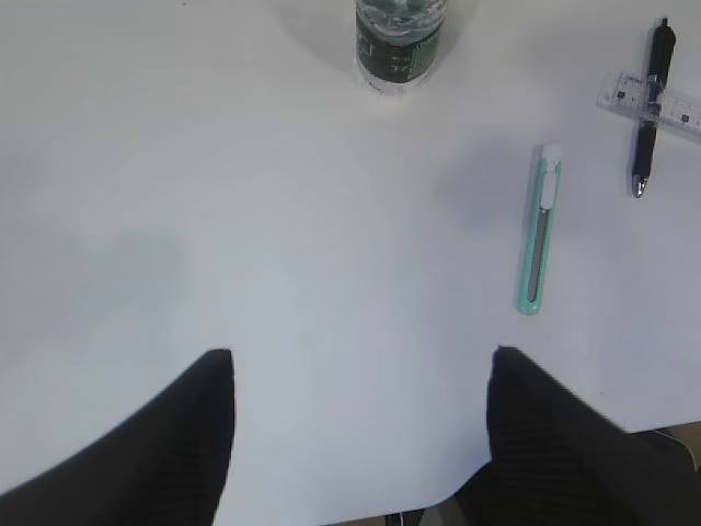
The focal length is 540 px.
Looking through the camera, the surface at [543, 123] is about 0.42 m away.
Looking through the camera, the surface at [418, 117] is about 0.42 m away.
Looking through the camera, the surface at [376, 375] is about 0.39 m away.
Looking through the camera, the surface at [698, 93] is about 0.42 m away.
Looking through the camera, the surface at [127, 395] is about 0.39 m away.
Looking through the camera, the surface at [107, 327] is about 0.40 m away.
